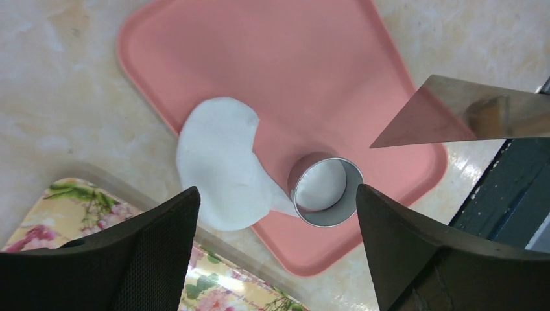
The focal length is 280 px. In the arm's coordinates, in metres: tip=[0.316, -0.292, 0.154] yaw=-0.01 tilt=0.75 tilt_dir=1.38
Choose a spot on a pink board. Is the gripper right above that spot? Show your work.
Pink board: at (300, 57)
Spot straight below the gripper: (257, 157)
Offset right in the picture ≈ 0.042 m
Offset up in the picture ≈ 0.096 m
Picture right, in the arm's axes = (cos(yaw), sin(yaw)) = (cos(-0.01), sin(-0.01)) = (1.000, -0.010)
Picture up, in the arm's axes = (-sin(yaw), cos(yaw)) = (0.010, 1.000)
Move = offset right × picture right + offset up × picture up = 0.042 × (1.000, -0.010) + 0.096 × (0.010, 1.000) = (0.043, 0.096) m
Target = tip + move = (0.316, -0.292) + (0.043, 0.096) = (0.359, -0.196) m
Distance to move = √(0.043² + 0.096²) = 0.105 m
Lined up (within 0.02 m)? 0.105 ≥ 0.02, so no
